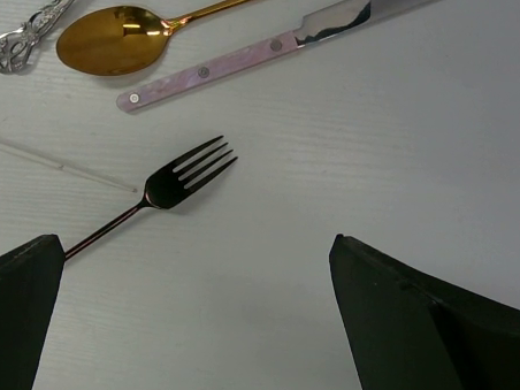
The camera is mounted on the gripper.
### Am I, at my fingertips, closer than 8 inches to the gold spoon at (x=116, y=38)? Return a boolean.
true

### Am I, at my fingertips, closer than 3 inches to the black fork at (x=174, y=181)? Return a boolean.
false

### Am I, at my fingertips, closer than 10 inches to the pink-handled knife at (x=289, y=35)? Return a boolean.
true

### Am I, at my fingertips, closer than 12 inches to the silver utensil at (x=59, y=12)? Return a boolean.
true

